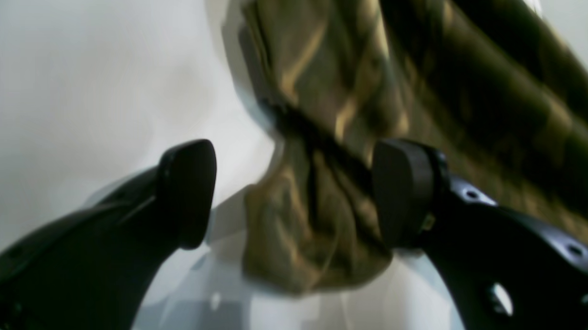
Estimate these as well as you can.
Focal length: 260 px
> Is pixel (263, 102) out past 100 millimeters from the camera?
yes
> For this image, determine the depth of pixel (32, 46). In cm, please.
11.3 centimeters
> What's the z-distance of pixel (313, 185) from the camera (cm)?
16.4 centimeters
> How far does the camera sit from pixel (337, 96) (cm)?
15.7 centimeters
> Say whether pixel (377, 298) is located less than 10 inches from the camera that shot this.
yes
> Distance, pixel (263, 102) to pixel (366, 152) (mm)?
72 millimeters
